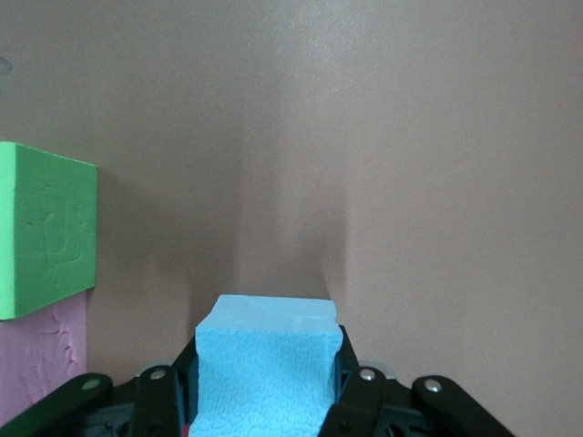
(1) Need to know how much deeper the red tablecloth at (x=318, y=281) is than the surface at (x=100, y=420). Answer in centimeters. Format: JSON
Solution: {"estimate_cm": null}
(2) Given 10 centimetres, is the surface at (x=503, y=156) nearer the camera than that? Format: JSON
Solution: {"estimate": false}
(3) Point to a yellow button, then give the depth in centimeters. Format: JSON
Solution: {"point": null, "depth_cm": null}
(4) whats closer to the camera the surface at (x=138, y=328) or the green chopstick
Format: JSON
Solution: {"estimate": null}
